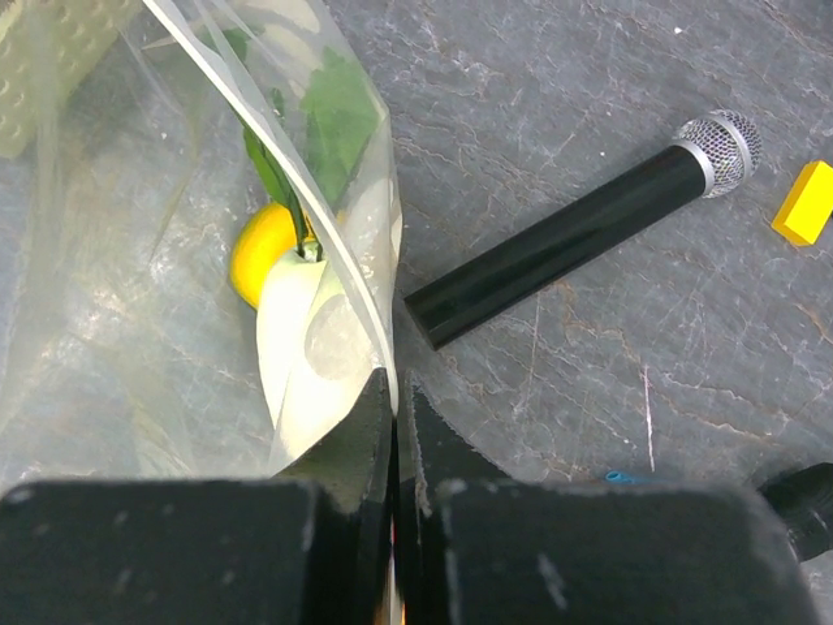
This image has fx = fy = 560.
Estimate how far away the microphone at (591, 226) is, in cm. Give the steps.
True size ≈ 21.9 cm
Edges: (421, 329), (755, 128)
Apparent size = √((755 - 421)² + (329 - 128)²) = 390 px
Depth = focal length · true size / apparent size = 560 · 21.9 / 390 = 31.4 cm
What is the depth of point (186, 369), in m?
0.323
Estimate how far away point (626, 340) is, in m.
0.360
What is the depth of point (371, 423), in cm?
10.3
